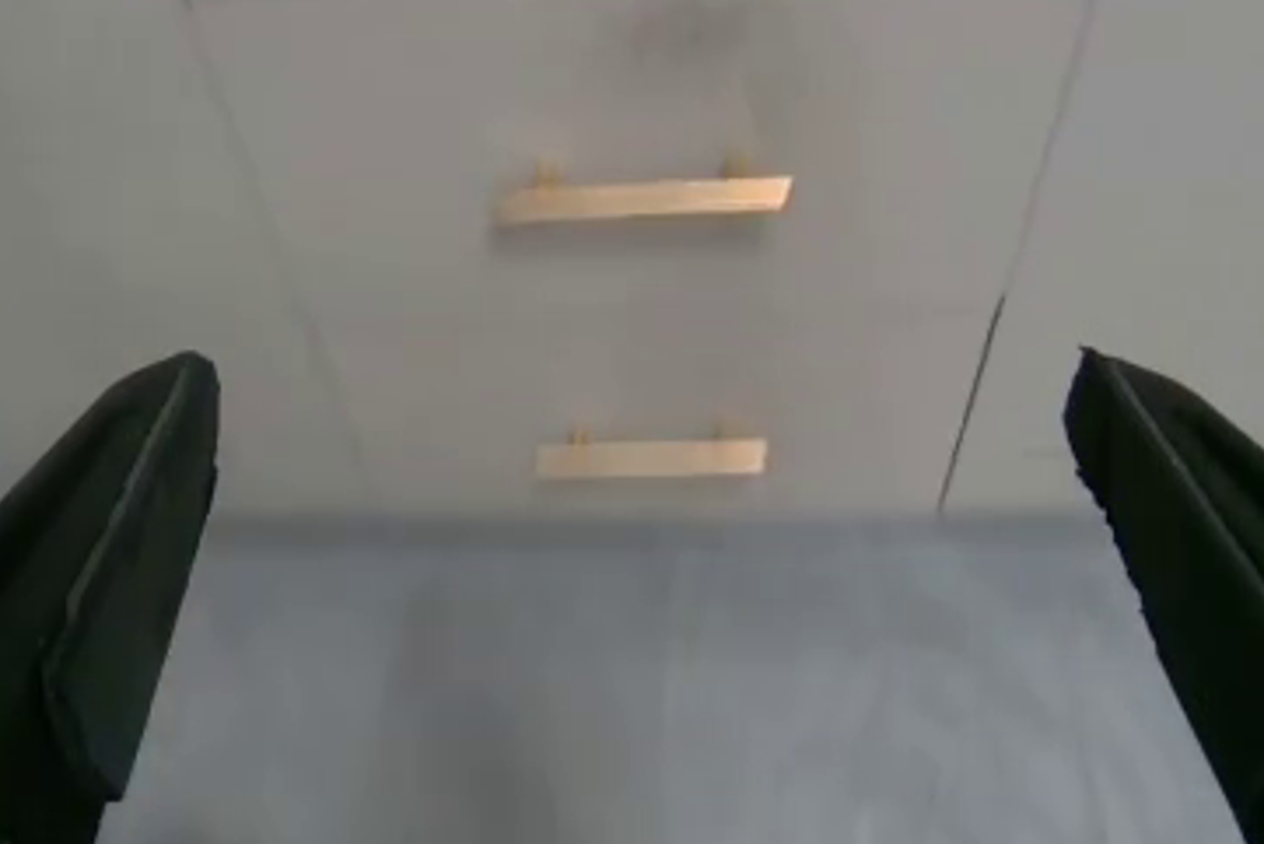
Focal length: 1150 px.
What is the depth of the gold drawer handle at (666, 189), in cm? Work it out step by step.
Real size ≈ 15.1 cm
Edges: (501, 197), (788, 184)
Apparent size = sqrt((788 - 501)^2 + (197 - 184)^2) = 287 px
Depth = focal length * real size / apparent size = 1150 * 15.1 / 287 = 60.5 cm
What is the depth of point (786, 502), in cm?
88.0
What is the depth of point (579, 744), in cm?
80.3
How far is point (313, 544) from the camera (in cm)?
90.8
